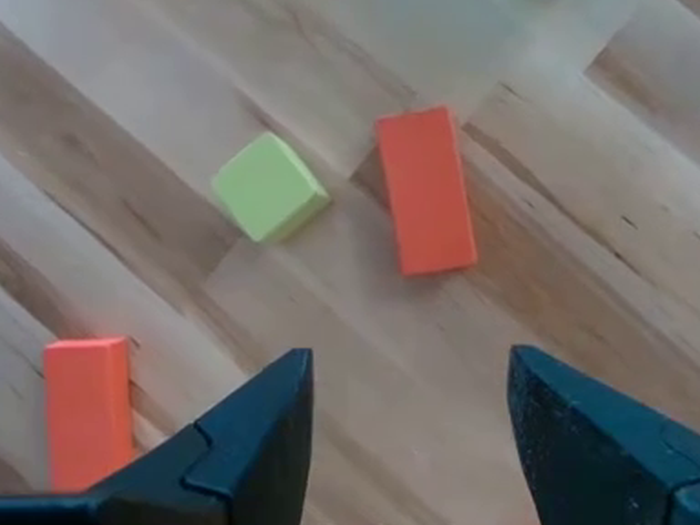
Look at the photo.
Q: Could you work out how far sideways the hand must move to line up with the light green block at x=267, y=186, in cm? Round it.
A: left: 5 centimetres
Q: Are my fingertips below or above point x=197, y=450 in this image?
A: above
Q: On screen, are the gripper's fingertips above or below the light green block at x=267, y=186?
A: below
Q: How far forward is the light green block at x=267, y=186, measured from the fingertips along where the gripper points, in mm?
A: 115 millimetres
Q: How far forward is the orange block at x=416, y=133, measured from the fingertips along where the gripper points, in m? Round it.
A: 0.13 metres
